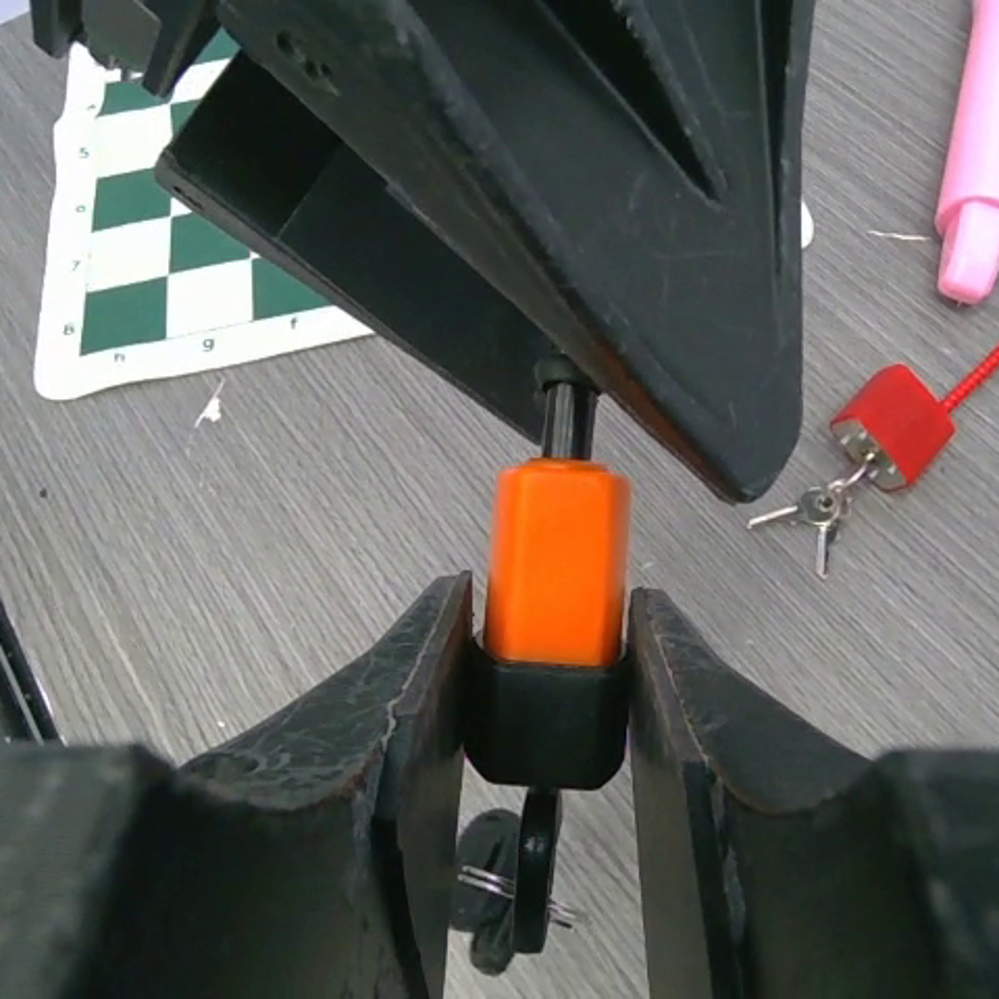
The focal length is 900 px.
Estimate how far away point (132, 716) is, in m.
0.302
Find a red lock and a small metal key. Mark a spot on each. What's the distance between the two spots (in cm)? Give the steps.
Red lock: at (891, 427), depth ≈ 30.7 cm
Small metal key: at (818, 508), depth ≈ 32.0 cm
Offset across the image ≈ 3.5 cm
Depth offset = 32.0 − 30.7 = 1.3 cm
Total distance = √(offset across the image² + depth offset²) = √(3.5² + 1.3²) = 3.7 cm
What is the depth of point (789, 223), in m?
0.109
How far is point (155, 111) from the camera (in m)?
0.446
